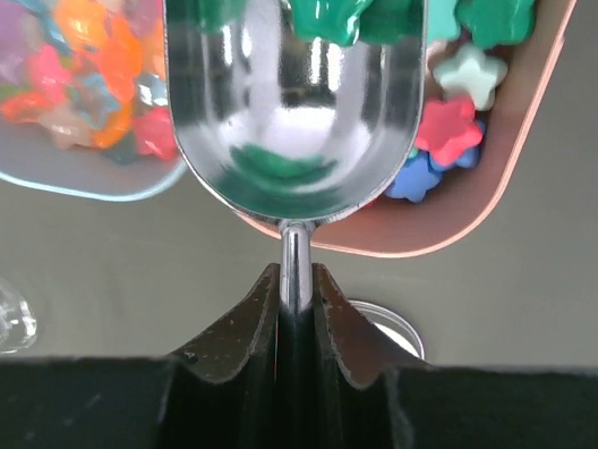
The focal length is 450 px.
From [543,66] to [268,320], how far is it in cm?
10.9

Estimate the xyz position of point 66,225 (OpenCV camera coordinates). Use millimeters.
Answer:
(-120, 0, 230)

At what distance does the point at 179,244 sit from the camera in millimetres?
227

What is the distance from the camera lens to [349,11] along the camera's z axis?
0.10m

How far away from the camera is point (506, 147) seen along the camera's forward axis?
0.463 ft

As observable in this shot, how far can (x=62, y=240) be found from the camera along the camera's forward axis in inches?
9.29

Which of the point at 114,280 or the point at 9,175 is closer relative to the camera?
the point at 9,175

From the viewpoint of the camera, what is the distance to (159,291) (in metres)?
0.25

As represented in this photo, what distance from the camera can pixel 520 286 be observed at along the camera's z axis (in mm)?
214

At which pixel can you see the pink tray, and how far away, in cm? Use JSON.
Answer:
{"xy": [490, 196], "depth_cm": 14.5}

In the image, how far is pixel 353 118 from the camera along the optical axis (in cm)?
10.8

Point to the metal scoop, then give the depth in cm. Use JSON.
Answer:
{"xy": [299, 106], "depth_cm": 10.7}

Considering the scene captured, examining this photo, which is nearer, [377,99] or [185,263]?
[377,99]

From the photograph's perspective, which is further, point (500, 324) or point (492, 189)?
point (500, 324)

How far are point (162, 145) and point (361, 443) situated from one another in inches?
6.31

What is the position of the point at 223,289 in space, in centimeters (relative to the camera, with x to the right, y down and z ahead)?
(-4.0, 3.5, 24.0)

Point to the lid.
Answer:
(389, 327)

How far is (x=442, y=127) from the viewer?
14.7 centimetres

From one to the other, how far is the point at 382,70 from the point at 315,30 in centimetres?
1.9

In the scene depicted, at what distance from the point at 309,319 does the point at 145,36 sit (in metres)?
0.12
